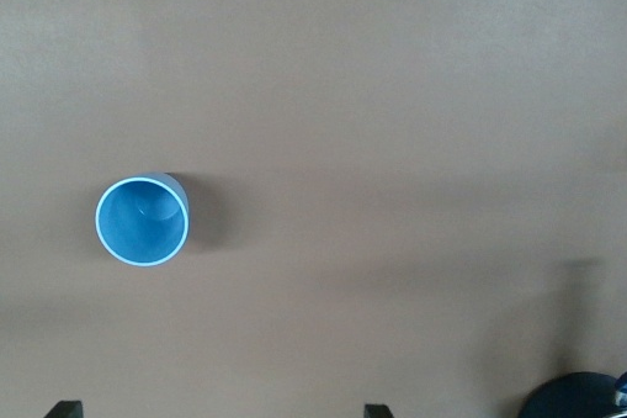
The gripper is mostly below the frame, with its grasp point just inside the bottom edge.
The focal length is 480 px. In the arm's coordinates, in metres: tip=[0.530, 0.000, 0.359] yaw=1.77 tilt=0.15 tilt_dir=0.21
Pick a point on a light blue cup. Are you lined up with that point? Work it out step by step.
Light blue cup: at (142, 218)
Where the gripper would land: (245, 209)
Offset right in the image ~ -0.106 m
Offset up in the image ~ -0.003 m
Image right, in the arm's axes = (cos(yaw), sin(yaw)) = (cos(1.77), sin(1.77)) = (-0.198, 0.980)
Image up, in the arm's axes = (-sin(yaw), cos(yaw)) = (-0.980, -0.198)
Move = offset right * image right + offset up * image up = -0.106 * (-0.198, 0.980) + (-0.003) * (-0.980, -0.198) = (0.024, -0.103) m
New position = tip + move = (0.530, 0.000) + (0.024, -0.103) = (0.554, -0.103) m
Distance to move = sqrt(0.024**2 + (-0.103)**2) = 0.106 m
Lined up (within 0.02 m)? 0.106 >= 0.02, so no
